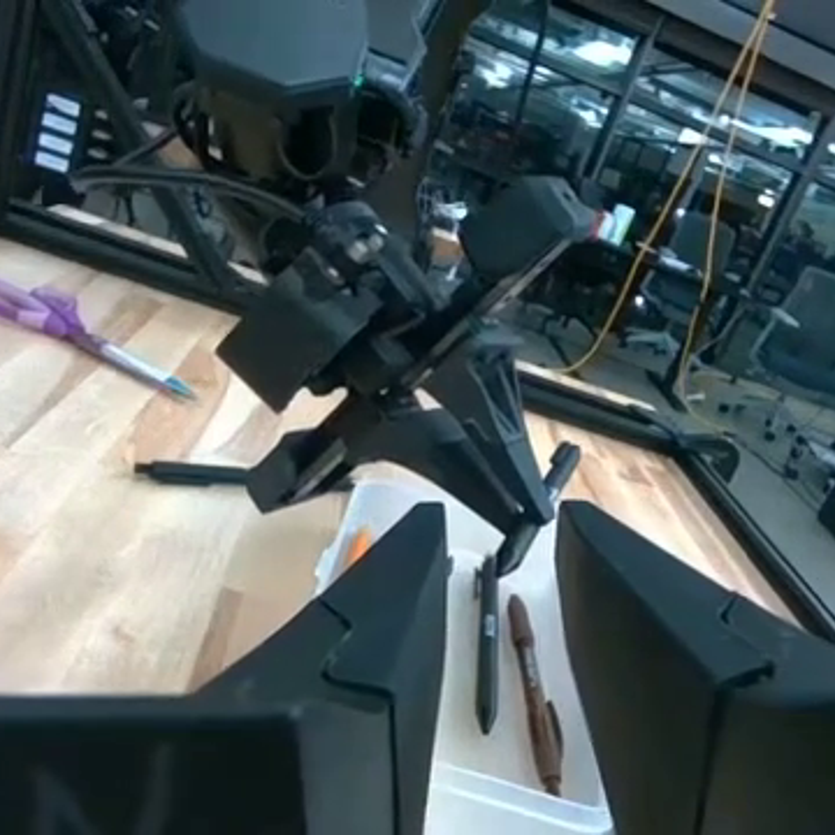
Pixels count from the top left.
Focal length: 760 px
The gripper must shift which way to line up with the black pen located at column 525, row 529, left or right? right
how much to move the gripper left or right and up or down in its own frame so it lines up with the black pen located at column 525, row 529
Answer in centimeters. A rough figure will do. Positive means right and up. (2, -10)
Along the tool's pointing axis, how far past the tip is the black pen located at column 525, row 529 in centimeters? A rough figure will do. 18
